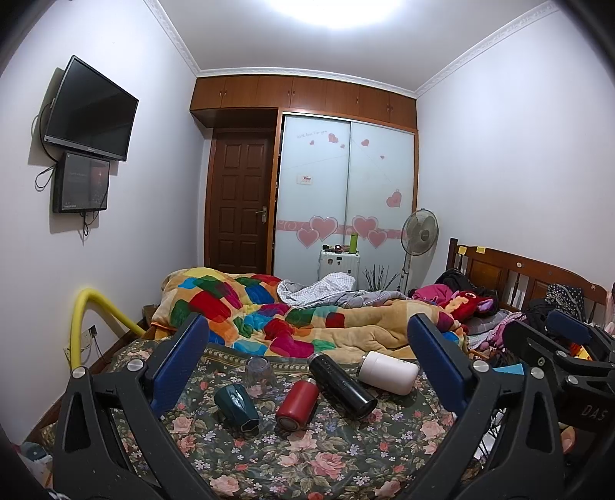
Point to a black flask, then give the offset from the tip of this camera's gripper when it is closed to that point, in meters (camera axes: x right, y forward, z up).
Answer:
[342,387], offset (0.072, 0.303, -0.258)

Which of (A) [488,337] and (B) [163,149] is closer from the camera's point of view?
(A) [488,337]

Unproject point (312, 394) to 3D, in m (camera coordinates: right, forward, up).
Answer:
(0.008, 0.421, -0.300)

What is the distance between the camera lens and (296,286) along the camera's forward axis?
1.298 m

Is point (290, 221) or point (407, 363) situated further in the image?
point (290, 221)

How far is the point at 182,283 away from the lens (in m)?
0.977

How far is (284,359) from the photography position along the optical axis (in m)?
0.702

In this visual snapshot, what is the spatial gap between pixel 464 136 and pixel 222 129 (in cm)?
278.5

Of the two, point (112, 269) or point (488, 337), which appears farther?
point (112, 269)

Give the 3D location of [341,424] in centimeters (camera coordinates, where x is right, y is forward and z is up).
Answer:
(6.7, 37.8, -35.8)

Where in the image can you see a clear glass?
[258, 371]

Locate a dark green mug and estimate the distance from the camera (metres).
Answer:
[236, 406], 0.356 metres

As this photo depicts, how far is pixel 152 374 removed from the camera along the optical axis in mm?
64

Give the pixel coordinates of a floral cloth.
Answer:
[269, 454]

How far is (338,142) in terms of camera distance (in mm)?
2270

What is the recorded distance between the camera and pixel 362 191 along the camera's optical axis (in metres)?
2.360

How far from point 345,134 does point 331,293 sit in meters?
1.797

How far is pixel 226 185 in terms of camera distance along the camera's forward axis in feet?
9.254

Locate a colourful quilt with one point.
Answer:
(288, 319)

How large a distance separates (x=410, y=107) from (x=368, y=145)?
2.613 feet

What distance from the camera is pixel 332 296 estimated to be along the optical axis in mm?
1106

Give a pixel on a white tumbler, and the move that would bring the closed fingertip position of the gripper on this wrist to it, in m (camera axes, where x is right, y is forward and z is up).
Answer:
[388,371], offset (0.182, 0.331, -0.245)

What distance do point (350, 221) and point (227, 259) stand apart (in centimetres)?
164.3
